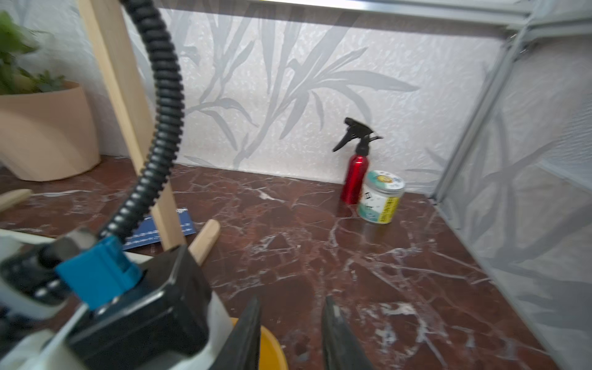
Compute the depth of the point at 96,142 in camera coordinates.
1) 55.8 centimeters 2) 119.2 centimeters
1) 55.8 centimeters
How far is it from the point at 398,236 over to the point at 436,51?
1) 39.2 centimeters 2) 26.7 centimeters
1) 39.2 centimeters
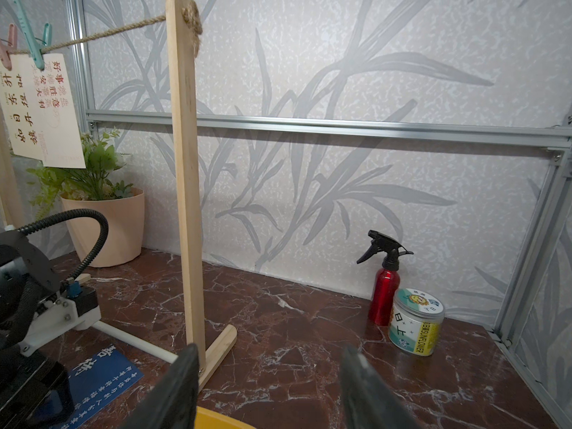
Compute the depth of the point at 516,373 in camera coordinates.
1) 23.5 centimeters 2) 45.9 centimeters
2) 45.9 centimeters
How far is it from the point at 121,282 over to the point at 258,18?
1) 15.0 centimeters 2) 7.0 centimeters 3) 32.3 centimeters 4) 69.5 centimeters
4) 69.5 centimeters
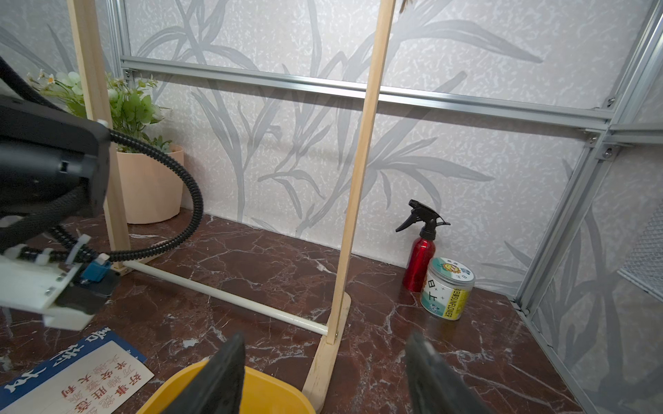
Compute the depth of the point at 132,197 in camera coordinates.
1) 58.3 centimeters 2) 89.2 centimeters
1) 58.3 centimeters
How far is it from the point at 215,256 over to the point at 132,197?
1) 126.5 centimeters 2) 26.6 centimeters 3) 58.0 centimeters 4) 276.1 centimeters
2) 26.6 centimeters
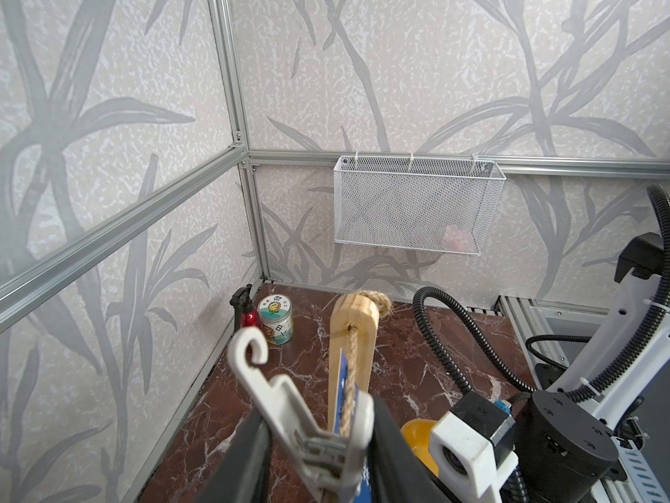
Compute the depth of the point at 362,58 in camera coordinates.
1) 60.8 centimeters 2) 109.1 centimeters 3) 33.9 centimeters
1) 60.8 centimeters
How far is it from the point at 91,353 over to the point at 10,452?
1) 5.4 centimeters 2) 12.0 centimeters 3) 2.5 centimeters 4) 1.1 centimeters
2) 12.0 centimeters
